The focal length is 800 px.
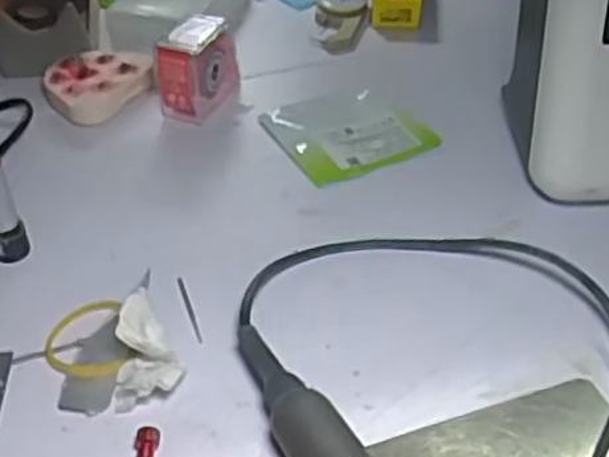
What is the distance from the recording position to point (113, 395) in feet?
1.153

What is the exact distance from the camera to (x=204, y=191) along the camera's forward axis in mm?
458

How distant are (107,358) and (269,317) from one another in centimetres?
7.6

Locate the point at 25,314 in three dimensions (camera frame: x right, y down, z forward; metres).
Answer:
(-0.135, 0.042, 0.391)

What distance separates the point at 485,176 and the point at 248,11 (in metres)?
0.261

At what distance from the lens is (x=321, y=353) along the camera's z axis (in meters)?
0.370

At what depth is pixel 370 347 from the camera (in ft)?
1.224

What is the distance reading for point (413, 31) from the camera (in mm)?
598

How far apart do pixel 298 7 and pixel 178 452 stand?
1.320 ft

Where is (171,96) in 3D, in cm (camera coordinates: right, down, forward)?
(-8.2, -8.2, 49.6)

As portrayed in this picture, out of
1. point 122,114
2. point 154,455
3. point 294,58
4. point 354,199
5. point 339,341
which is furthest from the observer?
point 294,58

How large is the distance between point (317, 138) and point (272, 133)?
29 mm

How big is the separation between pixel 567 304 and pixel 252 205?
17.7cm

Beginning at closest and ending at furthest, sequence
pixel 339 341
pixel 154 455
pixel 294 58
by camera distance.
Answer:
pixel 154 455, pixel 339 341, pixel 294 58

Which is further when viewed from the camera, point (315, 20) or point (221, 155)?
point (315, 20)

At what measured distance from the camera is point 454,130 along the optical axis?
1.631ft

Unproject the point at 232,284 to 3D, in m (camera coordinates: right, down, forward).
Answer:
(-0.036, 0.028, 0.403)

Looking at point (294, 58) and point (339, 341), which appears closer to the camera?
point (339, 341)

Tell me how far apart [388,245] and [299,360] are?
3.43 inches

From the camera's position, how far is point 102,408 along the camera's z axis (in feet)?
1.142

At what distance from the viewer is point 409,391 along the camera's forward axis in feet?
1.163

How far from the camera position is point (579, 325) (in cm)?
37.7
